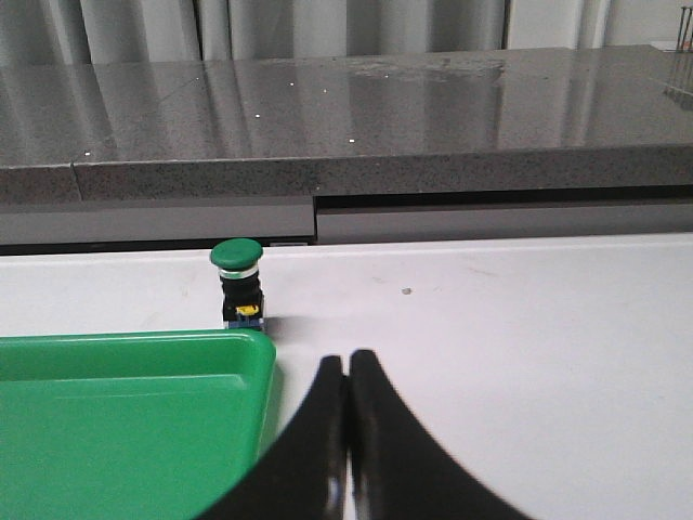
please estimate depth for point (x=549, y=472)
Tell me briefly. Point (x=549, y=472) lies at roughly 30.7 centimeters from the camera.
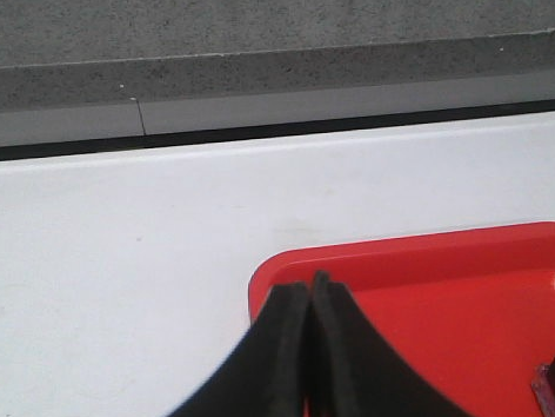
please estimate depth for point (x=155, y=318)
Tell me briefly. Point (x=155, y=318) lies at roughly 41.6 centimeters from the camera.
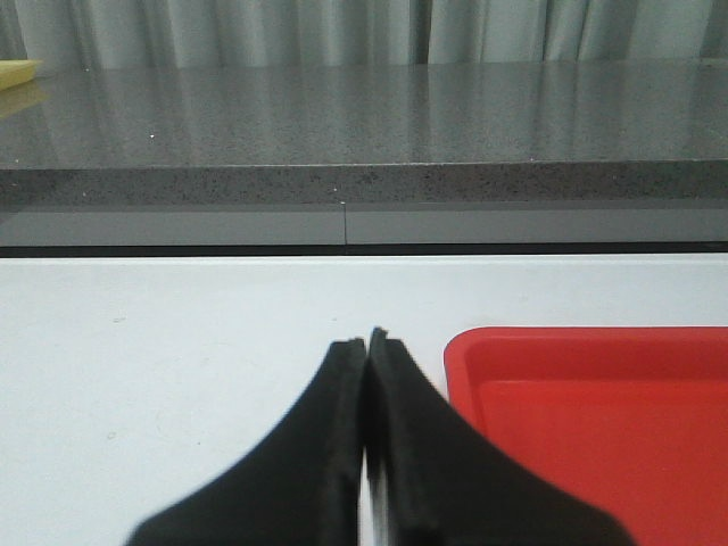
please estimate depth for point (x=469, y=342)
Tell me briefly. Point (x=469, y=342) lies at roughly 37.8 centimeters from the camera.
